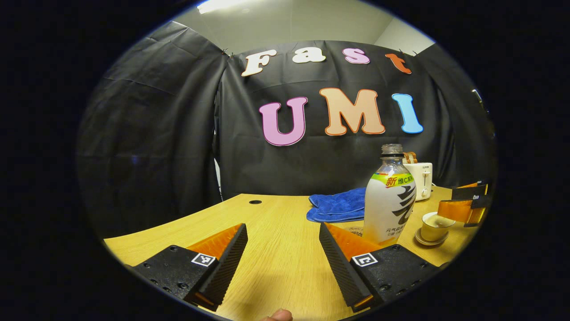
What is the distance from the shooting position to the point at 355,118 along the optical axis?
680mm

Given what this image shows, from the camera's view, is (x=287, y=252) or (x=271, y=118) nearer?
(x=287, y=252)

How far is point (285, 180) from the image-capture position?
2.537ft

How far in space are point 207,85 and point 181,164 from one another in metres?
0.636

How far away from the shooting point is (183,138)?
68.3 centimetres

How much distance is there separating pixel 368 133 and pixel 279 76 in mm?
684

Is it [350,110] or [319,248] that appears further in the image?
[350,110]

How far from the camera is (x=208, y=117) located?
788mm

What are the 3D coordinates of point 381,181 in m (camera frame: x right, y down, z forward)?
(0.121, 0.027, 0.148)

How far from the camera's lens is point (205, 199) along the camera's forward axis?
0.778 meters

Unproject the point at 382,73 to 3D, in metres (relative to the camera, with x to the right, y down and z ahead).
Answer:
(0.678, -0.701, 0.613)

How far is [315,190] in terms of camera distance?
2.423ft

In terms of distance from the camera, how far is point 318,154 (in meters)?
0.734

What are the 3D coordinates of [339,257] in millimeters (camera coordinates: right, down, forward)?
(41, 81, 79)

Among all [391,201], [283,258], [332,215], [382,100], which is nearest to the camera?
[391,201]

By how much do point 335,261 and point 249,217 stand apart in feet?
1.279

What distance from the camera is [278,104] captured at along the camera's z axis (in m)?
0.779

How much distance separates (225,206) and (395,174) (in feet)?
1.894

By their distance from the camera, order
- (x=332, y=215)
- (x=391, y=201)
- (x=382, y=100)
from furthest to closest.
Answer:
(x=382, y=100) → (x=332, y=215) → (x=391, y=201)

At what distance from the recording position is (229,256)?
0.084 meters

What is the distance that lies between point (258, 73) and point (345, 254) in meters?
1.108

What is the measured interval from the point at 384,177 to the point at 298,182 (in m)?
0.621
